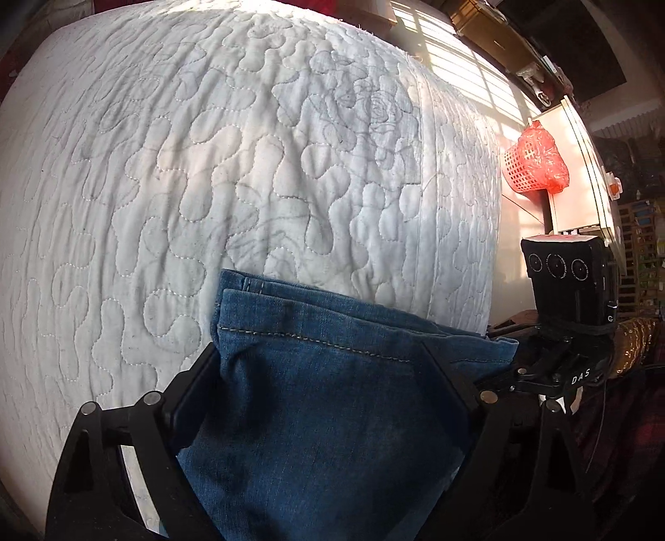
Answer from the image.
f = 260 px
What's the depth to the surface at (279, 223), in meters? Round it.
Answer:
That's 0.12 meters.
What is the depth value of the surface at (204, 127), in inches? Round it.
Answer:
The surface at (204, 127) sits about 4 inches away.
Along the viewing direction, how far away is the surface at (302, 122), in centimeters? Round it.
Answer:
About 13 centimeters from the camera.
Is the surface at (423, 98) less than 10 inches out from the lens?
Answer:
Yes
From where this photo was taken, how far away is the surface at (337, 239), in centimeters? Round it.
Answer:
It's 13 centimeters away.
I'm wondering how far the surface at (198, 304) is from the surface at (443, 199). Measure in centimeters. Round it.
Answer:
16 centimeters or so.
